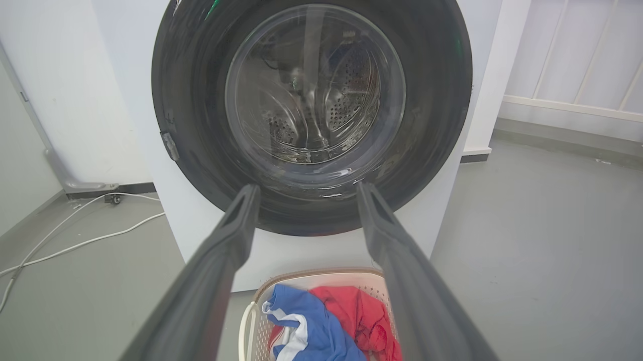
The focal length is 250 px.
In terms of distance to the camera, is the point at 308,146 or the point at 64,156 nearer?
the point at 308,146

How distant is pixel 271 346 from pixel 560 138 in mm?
1814

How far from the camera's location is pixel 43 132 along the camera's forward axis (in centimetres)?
89.1

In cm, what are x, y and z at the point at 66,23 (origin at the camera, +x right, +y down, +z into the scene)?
(-81.1, -48.3, 73.6)

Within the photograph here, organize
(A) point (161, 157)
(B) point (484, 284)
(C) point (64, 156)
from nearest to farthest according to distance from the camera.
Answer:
(A) point (161, 157) → (B) point (484, 284) → (C) point (64, 156)

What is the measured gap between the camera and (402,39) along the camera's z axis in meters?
0.36

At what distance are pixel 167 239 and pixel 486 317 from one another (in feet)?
3.17

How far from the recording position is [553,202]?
94.3cm

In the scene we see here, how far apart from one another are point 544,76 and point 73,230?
246.3 cm

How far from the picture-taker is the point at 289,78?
0.42 metres

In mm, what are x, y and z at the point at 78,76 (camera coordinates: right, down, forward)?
(-842, -339, 821)

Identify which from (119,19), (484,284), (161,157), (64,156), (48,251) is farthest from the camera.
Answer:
(64,156)

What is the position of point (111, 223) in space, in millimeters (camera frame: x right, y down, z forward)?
(-794, 192, 920)

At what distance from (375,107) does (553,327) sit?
0.66 m

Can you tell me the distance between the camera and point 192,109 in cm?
37.0

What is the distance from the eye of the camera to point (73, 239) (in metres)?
0.84

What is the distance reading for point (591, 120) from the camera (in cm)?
136.6

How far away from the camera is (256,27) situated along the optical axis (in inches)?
13.87

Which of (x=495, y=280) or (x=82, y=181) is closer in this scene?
(x=495, y=280)

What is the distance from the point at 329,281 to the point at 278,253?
13.1 centimetres

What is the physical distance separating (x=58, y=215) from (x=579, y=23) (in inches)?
104.29

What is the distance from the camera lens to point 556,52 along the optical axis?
1321mm
